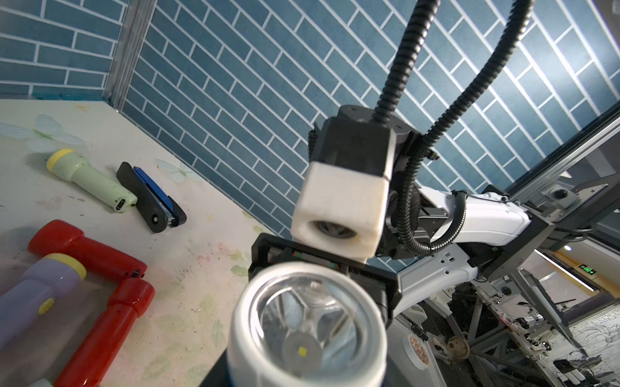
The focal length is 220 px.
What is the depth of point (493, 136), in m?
0.553
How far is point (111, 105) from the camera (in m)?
0.609
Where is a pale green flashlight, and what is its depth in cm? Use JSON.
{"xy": [67, 164], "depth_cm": 34.6}
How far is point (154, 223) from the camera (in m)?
0.402
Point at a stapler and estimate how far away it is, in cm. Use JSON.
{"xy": [162, 214], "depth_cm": 39.6}
